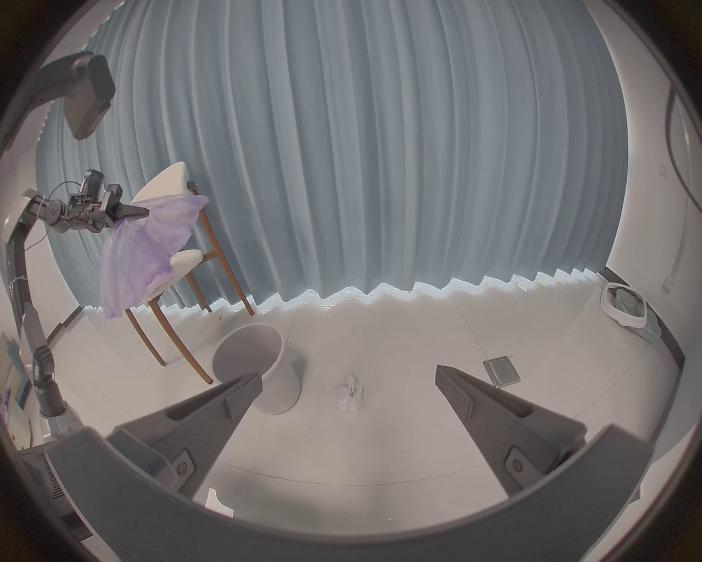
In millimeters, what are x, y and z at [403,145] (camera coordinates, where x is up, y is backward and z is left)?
(508, -604, -194)

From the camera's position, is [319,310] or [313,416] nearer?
[313,416]

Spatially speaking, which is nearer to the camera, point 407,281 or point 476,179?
point 476,179

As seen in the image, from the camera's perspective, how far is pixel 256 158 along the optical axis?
0.61 metres

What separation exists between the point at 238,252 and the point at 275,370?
2.007 feet

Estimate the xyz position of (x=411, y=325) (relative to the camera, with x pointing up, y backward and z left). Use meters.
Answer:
(-0.183, -0.771, -0.254)

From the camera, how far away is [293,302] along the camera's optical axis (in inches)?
37.11

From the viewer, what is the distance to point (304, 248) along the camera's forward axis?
849mm

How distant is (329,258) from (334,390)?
56.7 cm

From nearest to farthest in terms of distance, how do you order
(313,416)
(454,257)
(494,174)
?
(313,416) → (494,174) → (454,257)

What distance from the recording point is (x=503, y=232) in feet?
2.63

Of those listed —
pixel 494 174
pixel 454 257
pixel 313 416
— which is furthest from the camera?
pixel 454 257

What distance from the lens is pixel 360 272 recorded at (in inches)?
36.60

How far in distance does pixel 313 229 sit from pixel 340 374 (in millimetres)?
589

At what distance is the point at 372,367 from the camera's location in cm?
62.4

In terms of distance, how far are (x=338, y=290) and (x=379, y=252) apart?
0.971 ft

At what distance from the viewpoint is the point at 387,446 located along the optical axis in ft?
1.34

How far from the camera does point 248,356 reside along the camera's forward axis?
0.59 m

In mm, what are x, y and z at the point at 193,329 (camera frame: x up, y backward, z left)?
(-247, -786, 808)

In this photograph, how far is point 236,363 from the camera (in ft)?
1.84

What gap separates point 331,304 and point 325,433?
1.861 ft

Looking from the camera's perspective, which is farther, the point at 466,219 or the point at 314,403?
the point at 466,219

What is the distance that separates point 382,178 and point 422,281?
0.56 metres
